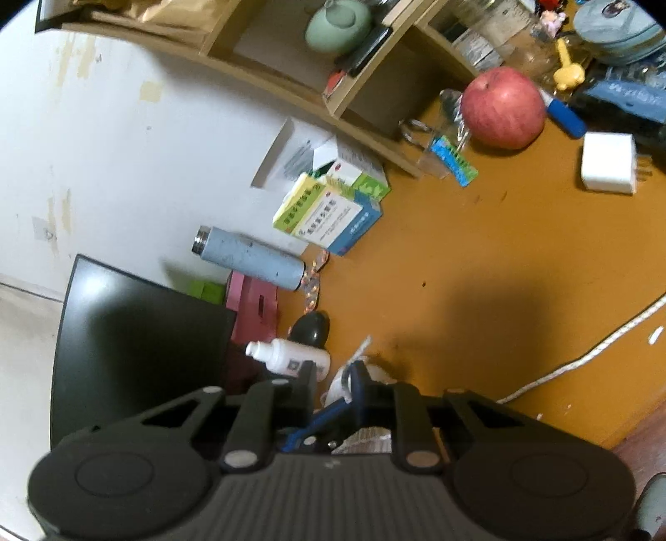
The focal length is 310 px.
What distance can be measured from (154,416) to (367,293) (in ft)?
1.107

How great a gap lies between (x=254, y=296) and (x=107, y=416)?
1.331 ft

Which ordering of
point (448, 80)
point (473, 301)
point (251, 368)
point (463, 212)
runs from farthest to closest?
point (251, 368), point (448, 80), point (463, 212), point (473, 301)

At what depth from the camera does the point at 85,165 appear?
0.441 metres

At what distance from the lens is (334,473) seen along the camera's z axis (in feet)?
0.166

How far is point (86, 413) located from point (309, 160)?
602mm

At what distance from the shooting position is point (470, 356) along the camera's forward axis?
9.10 inches

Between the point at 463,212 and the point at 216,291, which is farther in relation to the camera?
the point at 216,291

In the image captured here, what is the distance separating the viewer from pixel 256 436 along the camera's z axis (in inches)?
2.52

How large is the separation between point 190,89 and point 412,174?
0.381 meters

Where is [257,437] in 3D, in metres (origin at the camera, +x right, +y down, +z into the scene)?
(-0.017, 0.033, 0.064)

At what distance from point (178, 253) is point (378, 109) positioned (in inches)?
20.38

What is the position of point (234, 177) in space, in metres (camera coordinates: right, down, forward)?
(-0.182, -0.215, 0.525)

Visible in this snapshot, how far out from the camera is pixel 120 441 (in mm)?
53

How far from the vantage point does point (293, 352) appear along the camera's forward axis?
0.388m

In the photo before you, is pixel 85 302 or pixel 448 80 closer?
pixel 448 80

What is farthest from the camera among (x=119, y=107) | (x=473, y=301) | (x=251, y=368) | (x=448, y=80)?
(x=251, y=368)

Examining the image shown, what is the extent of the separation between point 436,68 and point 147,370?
2.146ft

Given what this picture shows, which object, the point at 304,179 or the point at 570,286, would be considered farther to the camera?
the point at 304,179

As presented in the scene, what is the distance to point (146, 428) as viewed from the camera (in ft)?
0.201

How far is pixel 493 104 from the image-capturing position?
0.198 meters

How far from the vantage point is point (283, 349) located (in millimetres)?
383

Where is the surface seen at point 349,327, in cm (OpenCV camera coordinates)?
(2.2, 4.4, 40.4)
